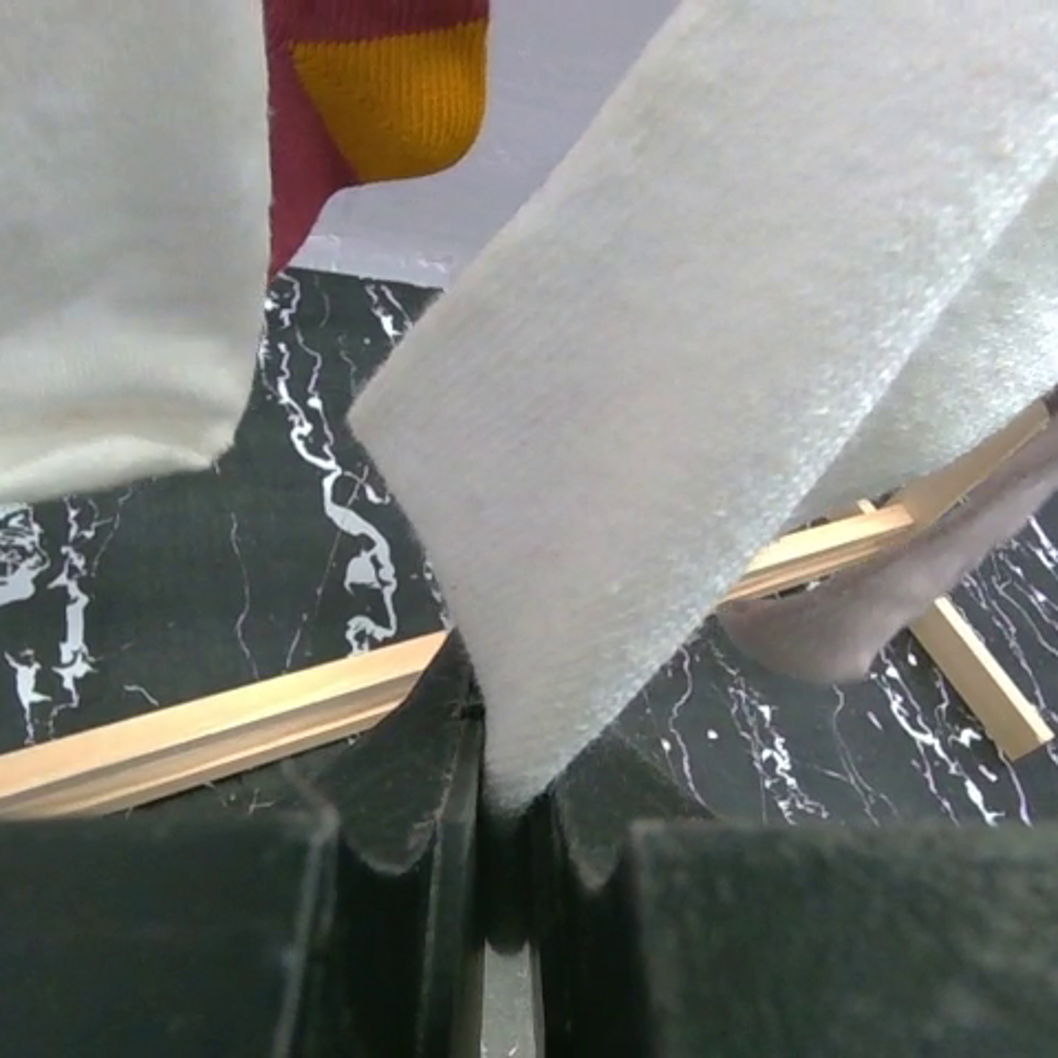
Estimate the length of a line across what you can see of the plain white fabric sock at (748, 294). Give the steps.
Physical size ≈ 2.9 cm
Edges: (584, 137), (869, 410)
Size in pixels = √((869 − 584)² + (410 − 137)²) = 395 px
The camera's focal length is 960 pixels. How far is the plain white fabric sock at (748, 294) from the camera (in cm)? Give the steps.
Depth = focal length × physical size / size in pixels = 960 × 2.9 / 395 = 7.0 cm
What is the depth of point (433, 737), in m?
0.098
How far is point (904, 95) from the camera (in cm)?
6.1
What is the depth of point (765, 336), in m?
0.067
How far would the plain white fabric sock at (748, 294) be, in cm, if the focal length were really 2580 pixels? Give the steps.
Depth = focal length × physical size / size in pixels = 2580 × 2.9 / 395 = 18.9 cm
